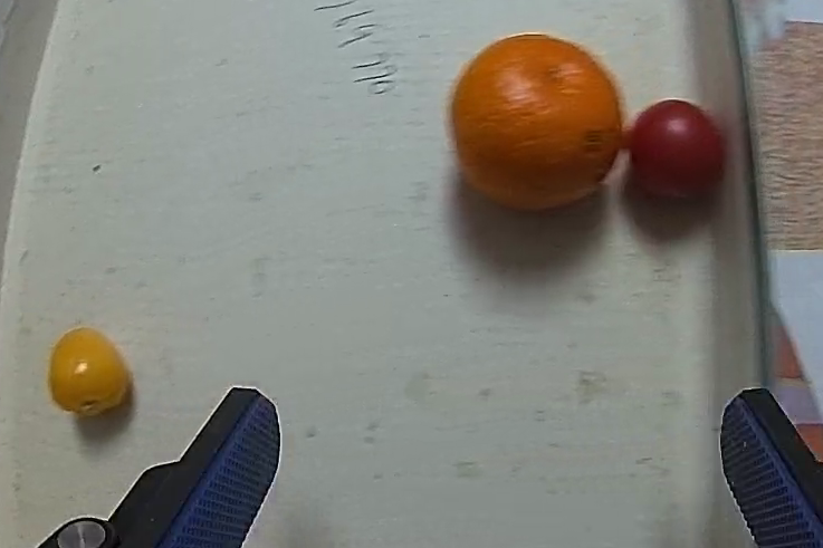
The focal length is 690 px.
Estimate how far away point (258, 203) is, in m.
0.169
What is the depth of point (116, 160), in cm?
17.5
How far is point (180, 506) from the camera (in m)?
0.078
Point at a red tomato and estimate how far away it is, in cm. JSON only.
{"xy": [675, 153], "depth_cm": 14.9}
